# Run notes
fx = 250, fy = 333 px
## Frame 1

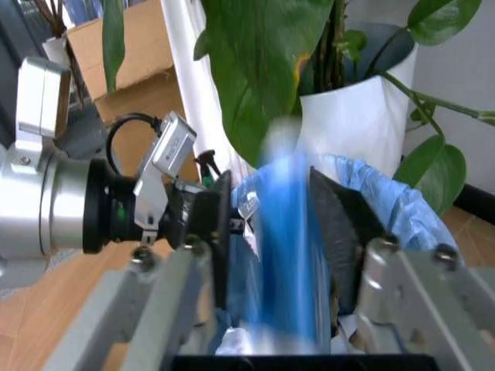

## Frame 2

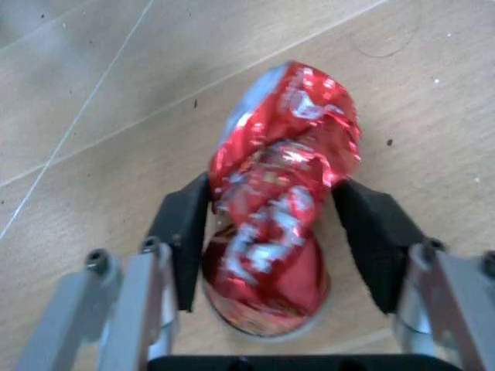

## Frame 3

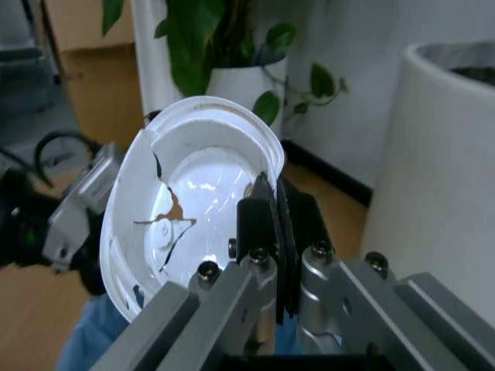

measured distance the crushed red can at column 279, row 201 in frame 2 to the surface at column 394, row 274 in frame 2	5 centimetres
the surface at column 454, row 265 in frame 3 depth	30 centimetres
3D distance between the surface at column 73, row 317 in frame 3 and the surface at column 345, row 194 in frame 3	99 centimetres
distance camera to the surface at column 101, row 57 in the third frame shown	107 centimetres
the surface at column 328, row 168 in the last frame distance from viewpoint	109 centimetres
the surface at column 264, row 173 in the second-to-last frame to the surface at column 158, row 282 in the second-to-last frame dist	6 centimetres
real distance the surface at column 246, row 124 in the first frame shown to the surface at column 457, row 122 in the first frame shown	65 centimetres
